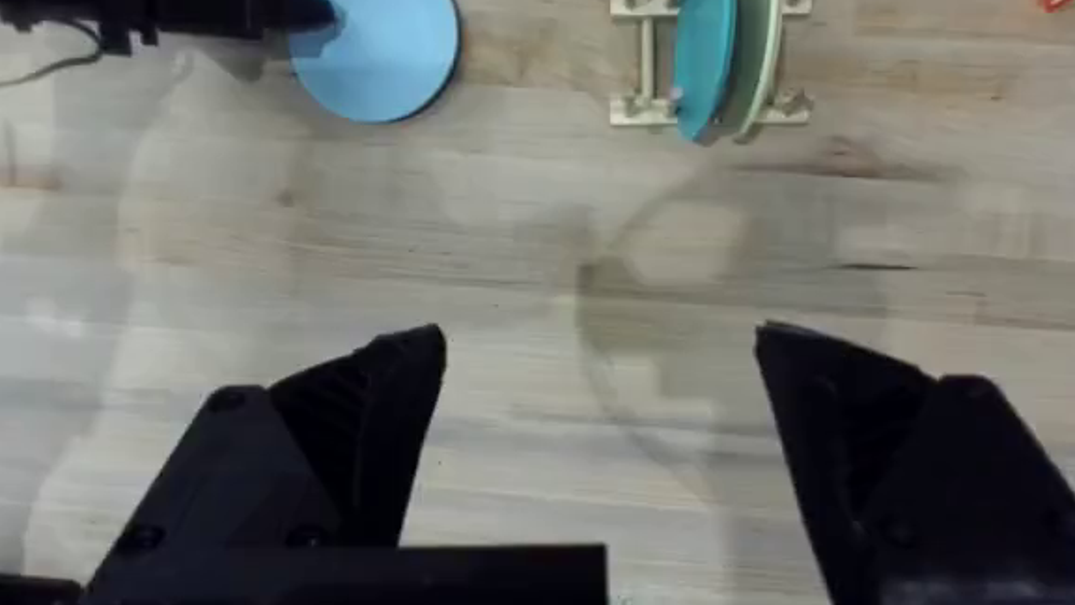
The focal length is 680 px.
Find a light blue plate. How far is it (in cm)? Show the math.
Location: (374, 62)
Endpoints: (290, 45), (458, 45)
Apparent size = 458 - 290 = 168 px
Real size ≈ 11.5 cm
Distance from the camera = focal length · real size / apparent size = 680 · 11.5 / 168 = 46.5 cm
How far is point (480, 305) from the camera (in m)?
0.47
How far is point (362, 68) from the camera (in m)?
0.46
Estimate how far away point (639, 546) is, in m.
0.48
